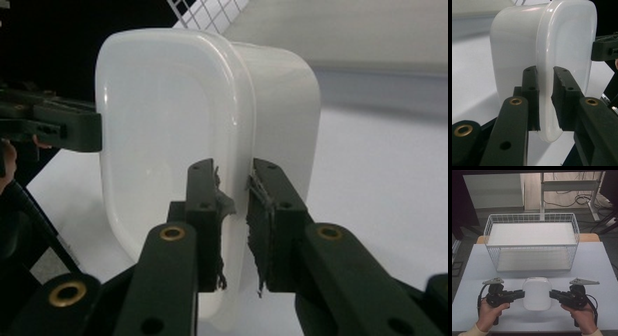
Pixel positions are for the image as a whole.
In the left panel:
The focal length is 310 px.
How far away does point (256,221) sit from the point where this was shot? No need to be exact.
Roughly 3 inches
How far away does point (312,234) sit from the point where this was shot? No need to be exact.
Roughly 3 inches
How far away does point (87,108) sit from the point where this was shot? No need to be exact.
Roughly 7 inches
How far away does point (404,42) sit from the point where this was shot? No need to be exact.
Roughly 11 inches
